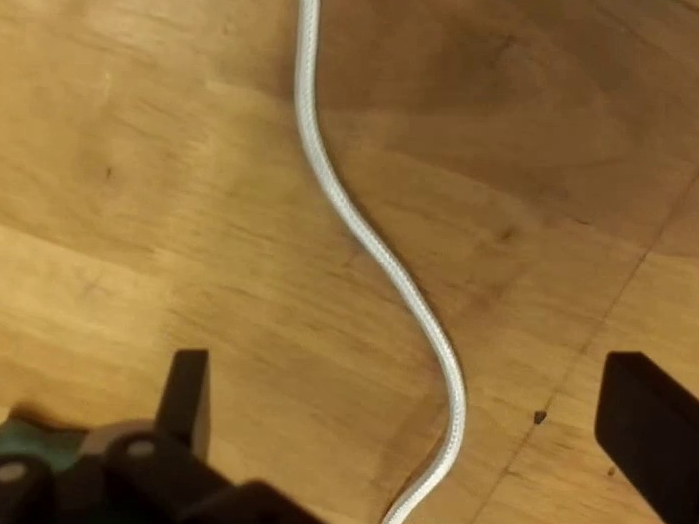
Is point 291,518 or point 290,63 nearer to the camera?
point 291,518

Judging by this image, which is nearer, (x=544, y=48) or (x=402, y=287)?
(x=544, y=48)

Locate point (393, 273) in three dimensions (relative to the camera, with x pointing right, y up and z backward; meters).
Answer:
(0.016, -0.004, -0.270)

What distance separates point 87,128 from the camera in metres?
0.243

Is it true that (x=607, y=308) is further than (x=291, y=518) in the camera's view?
Yes

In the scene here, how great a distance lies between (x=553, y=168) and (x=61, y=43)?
171 millimetres

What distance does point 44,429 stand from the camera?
11.19 inches

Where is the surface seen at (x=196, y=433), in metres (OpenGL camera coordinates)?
(-0.027, -0.030, -0.126)

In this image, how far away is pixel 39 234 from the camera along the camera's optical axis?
0.841 ft

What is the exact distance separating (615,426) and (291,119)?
14.3cm

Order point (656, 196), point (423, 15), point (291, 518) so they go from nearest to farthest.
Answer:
point (291, 518) → point (423, 15) → point (656, 196)

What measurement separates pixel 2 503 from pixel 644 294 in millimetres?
247

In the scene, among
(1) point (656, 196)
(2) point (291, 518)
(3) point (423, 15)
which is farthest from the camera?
(1) point (656, 196)

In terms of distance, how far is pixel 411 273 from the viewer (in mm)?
274

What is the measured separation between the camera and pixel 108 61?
235 millimetres

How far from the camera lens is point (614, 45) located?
24.9 cm

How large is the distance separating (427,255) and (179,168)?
0.095 metres

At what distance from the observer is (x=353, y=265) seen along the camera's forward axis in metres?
0.271

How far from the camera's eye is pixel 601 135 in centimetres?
26.0

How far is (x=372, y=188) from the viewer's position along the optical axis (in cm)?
26.0

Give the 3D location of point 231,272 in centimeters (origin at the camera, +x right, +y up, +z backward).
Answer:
(-4.4, -0.4, -26.8)

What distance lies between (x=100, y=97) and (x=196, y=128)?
0.034 meters
